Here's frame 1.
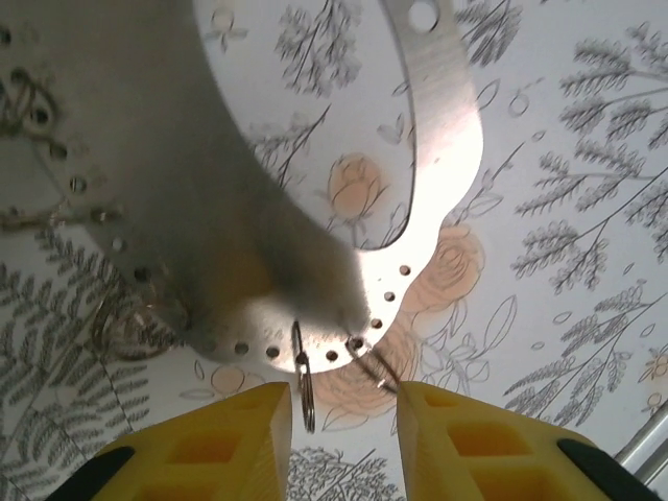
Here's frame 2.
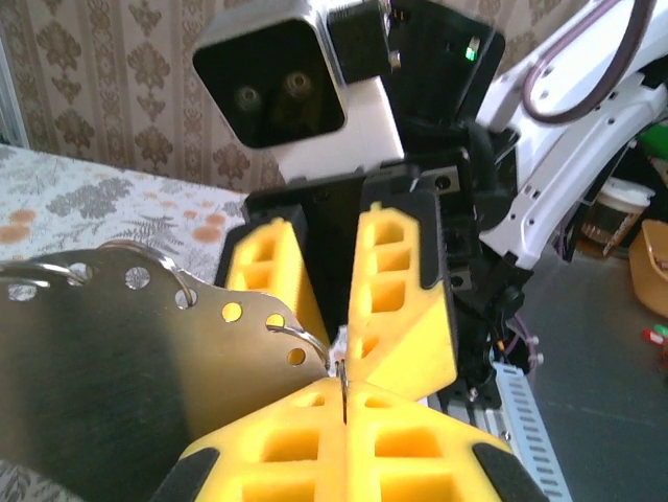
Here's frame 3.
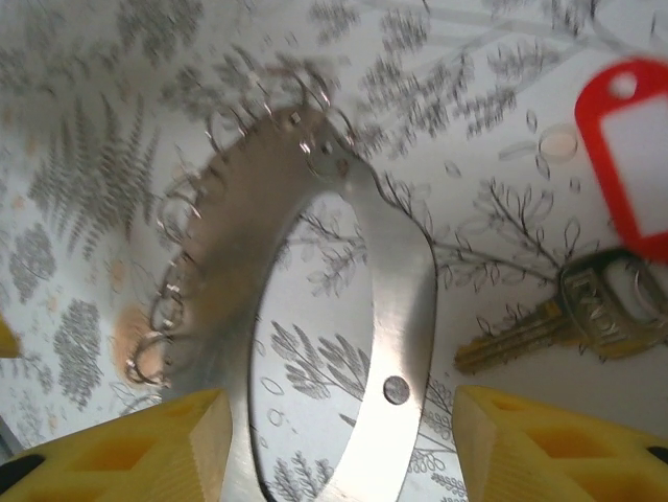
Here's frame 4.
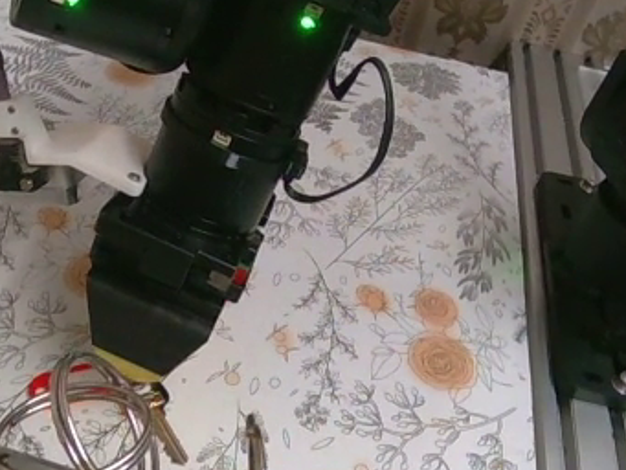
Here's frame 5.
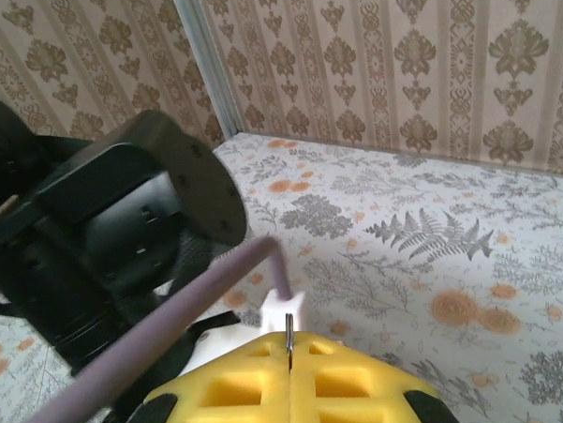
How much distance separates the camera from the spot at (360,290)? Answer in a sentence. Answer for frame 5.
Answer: Looking through the camera, the spot at (360,290) is about 42.8 centimetres away.
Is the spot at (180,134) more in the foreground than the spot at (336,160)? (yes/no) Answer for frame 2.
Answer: No.
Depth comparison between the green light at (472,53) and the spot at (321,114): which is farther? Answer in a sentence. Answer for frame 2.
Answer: Of the green light at (472,53) and the spot at (321,114), the one sitting further away is the green light at (472,53).
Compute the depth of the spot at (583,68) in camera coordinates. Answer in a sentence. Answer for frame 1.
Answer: Looking through the camera, the spot at (583,68) is about 12.5 centimetres away.
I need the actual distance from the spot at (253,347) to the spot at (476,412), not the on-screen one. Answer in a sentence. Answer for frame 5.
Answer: The vector from the spot at (253,347) to the spot at (476,412) has a length of 30.3 centimetres.
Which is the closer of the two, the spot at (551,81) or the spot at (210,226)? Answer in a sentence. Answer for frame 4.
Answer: Looking at the spot at (551,81) and the spot at (210,226), the camera sits closer to the spot at (210,226).
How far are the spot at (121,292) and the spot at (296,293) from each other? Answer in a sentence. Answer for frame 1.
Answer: From the spot at (121,292) to the spot at (296,293) it is 5.2 centimetres.
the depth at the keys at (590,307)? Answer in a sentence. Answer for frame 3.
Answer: The distance from the camera to the keys at (590,307) is 9.9 centimetres.
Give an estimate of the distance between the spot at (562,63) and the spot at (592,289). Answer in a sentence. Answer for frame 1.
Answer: The direct distance between the spot at (562,63) and the spot at (592,289) works out to 7.7 centimetres.
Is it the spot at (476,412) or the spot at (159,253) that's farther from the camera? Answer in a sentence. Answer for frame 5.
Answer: Ranking the spot at (476,412) and the spot at (159,253) by depth, the farther comes out as the spot at (476,412).
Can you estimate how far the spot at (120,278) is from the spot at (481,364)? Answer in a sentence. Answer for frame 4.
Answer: The Euclidean distance from the spot at (481,364) to the spot at (120,278) measures 22.1 centimetres.
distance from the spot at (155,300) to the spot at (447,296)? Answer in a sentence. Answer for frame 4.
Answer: The real-world distance between the spot at (155,300) and the spot at (447,296) is approximately 21.3 centimetres.
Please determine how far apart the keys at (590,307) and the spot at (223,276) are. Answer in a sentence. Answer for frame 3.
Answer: The vector from the keys at (590,307) to the spot at (223,276) has a length of 13.0 centimetres.
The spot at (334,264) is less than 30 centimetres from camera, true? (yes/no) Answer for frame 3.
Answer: Yes.
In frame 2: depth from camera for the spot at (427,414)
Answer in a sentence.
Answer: Along the camera's viewing axis, the spot at (427,414) is 7.3 centimetres out.
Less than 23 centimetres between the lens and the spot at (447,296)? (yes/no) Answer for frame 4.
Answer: No.
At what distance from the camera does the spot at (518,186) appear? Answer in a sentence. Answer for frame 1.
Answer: As far as I can tell, the spot at (518,186) is 13.0 centimetres from the camera.
